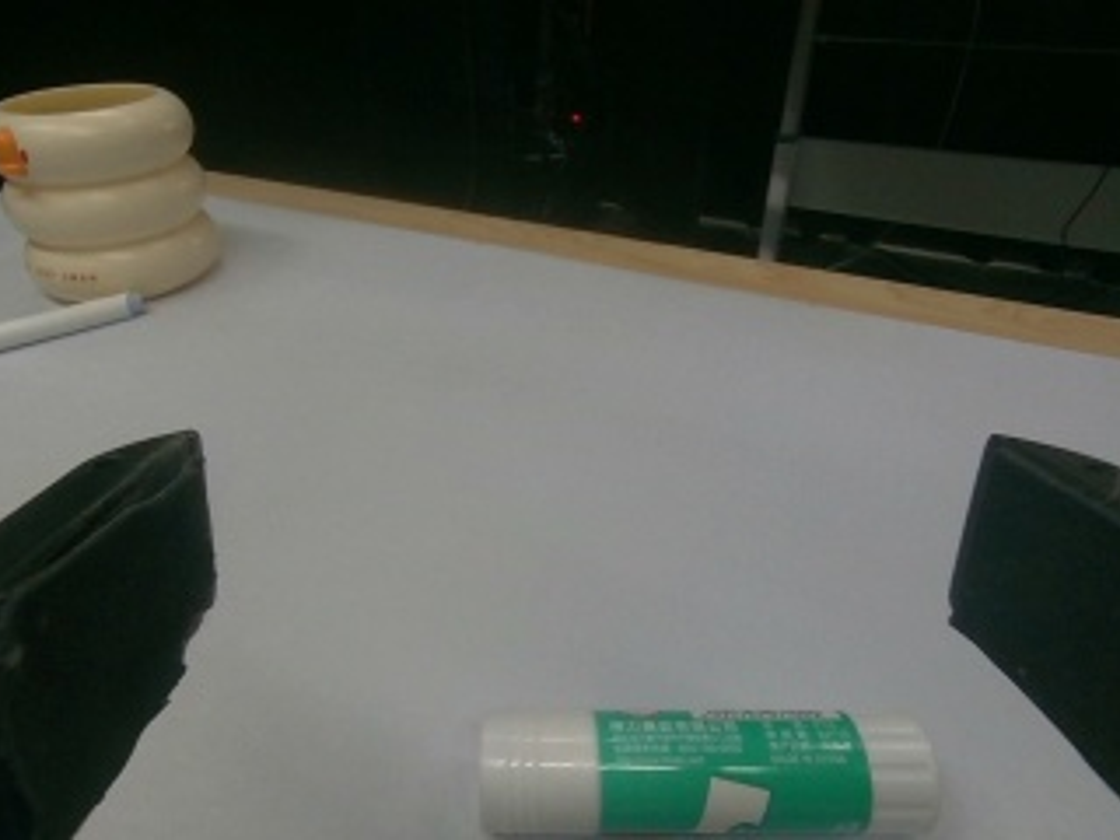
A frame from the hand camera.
Measured across, the holder at [99, 194] comes to 4 inches.
The estimated depth of the holder at [99, 194] from the camera is 15 inches.
distance from the glue stick at [708, 775] to the holder at [99, 194] is roughly 15 inches
